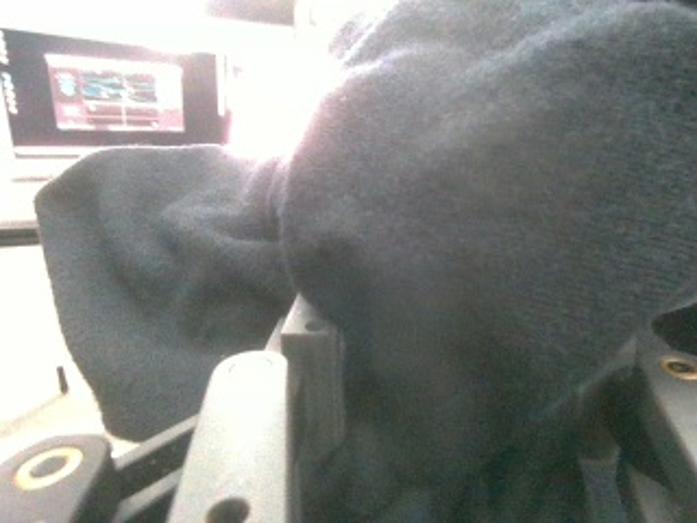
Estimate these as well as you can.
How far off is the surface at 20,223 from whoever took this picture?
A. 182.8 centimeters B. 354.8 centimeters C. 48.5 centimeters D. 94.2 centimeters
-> D
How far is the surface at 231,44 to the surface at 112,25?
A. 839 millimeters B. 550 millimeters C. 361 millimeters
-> C
